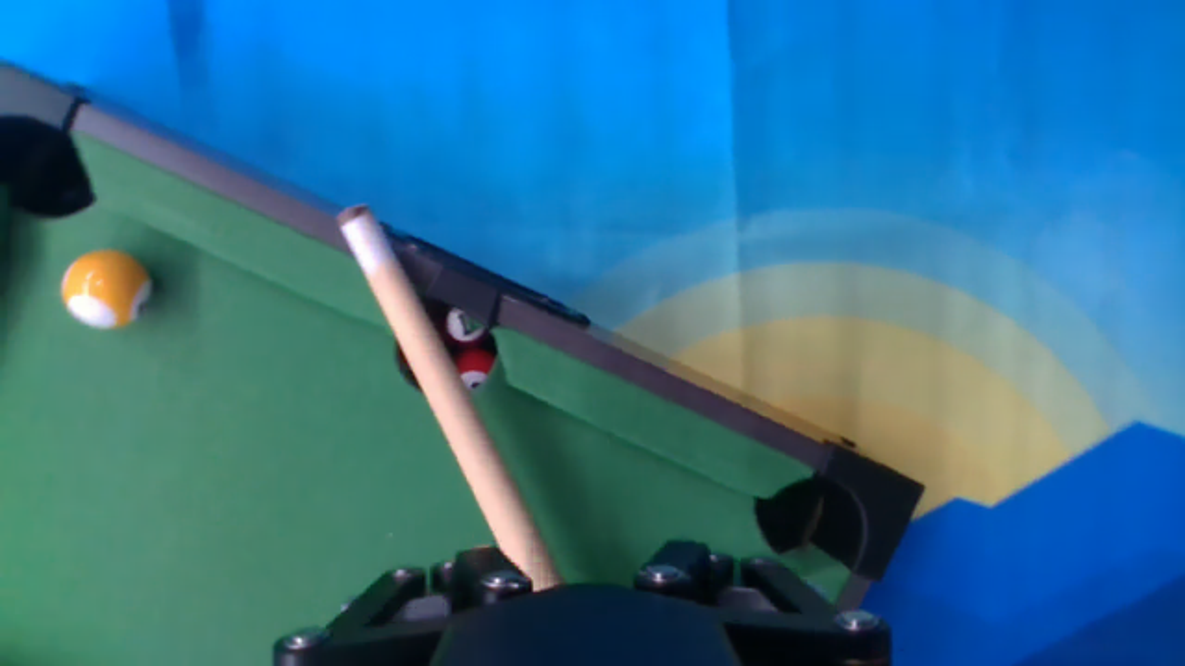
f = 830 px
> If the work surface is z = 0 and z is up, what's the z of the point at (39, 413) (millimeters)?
It's 0 mm up.
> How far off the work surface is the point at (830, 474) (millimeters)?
It's 18 mm up.
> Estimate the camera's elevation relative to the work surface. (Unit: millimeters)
The camera is at 297 mm.
